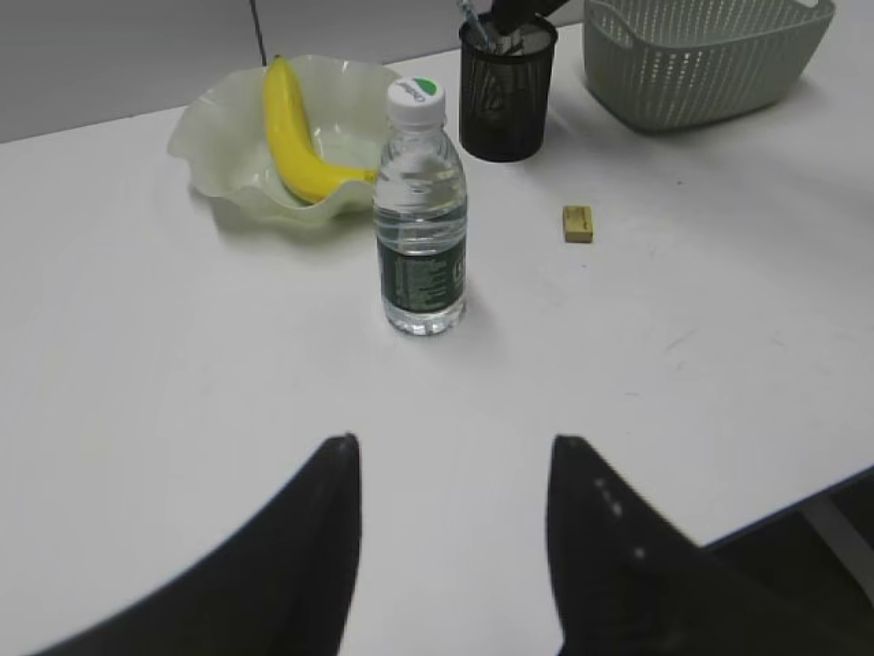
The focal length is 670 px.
Prompt: Turning the image 90 degrees clockwise, in which half would the plate at (x=226, y=144) land, top or bottom?
A: bottom B: top
Response: B

Prompt: If the plate at (x=226, y=144) were shoved to the right across the picture, would it head toward the edge or the middle?
A: the middle B: the edge
Response: A

